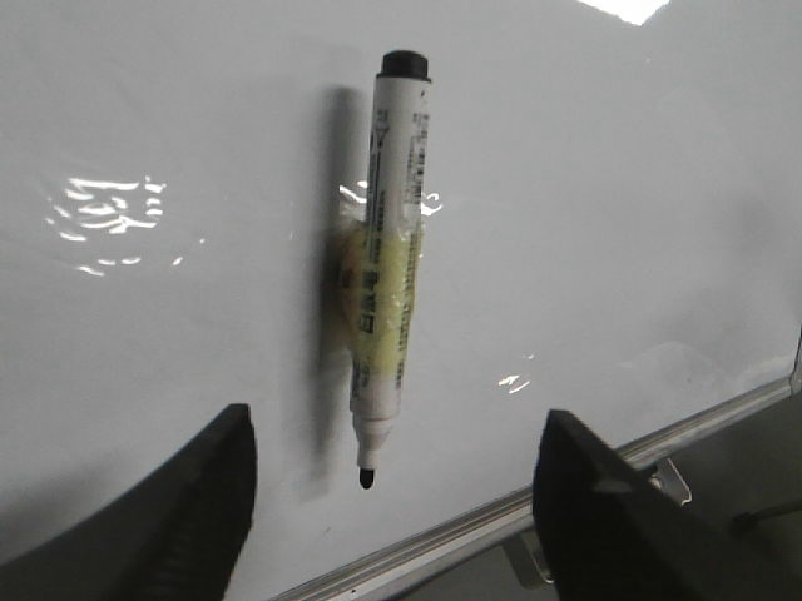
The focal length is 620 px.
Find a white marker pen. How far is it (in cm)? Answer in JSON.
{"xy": [391, 243], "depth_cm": 16.6}
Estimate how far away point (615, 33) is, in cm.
24.5
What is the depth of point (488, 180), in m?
0.21
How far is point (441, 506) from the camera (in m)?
0.23
